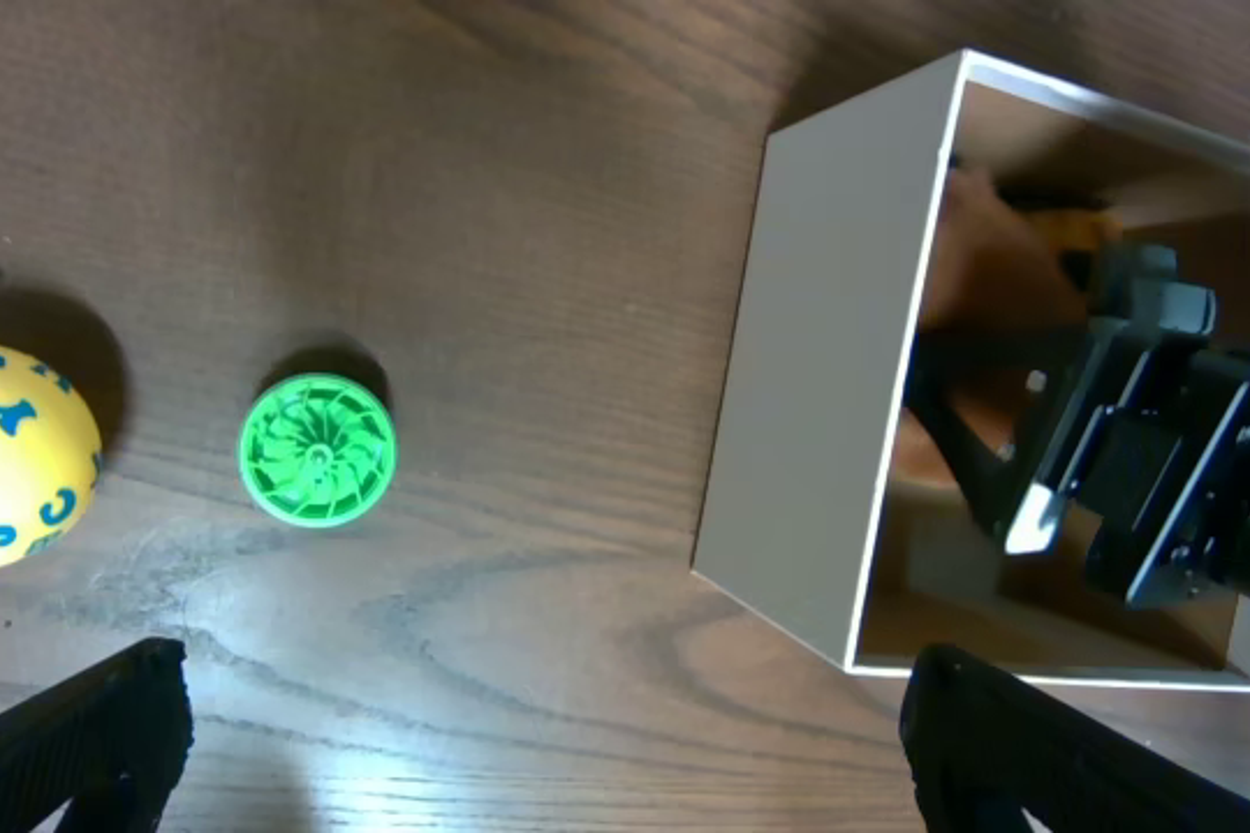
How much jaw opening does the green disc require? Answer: 5.0 centimeters
